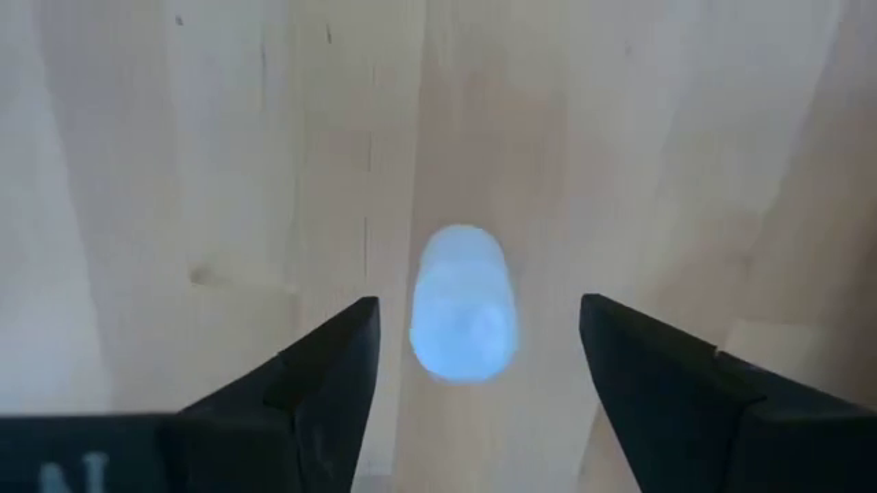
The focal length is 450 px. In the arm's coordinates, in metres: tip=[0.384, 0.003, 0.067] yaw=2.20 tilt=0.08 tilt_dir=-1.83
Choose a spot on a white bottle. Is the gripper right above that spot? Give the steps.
White bottle: at (463, 301)
Where the gripper would land: (476, 281)
Gap right in the picture ≈ -0.004 m
Gap up in the picture ≈ -0.003 m
Picture right, in the arm's axes = (cos(yaw), sin(yaw)) = (cos(2.20), sin(2.20)) = (-0.589, 0.808)
Picture up, in the arm's axes = (-sin(yaw), cos(yaw)) = (-0.808, -0.589)
Move = gap right × picture right + gap up × picture up = -0.004 × (-0.589, 0.808) + (-0.003) × (-0.808, -0.589) = (0.005, -0.001) m
New position = tip + move = (0.384, 0.003) + (0.005, -0.001) = (0.389, 0.002) m
Length of the move = √(0.005² + (-0.001)²) = 0.005 m
Lined up (within 0.02 m)? 0.005 < 0.02, so yes
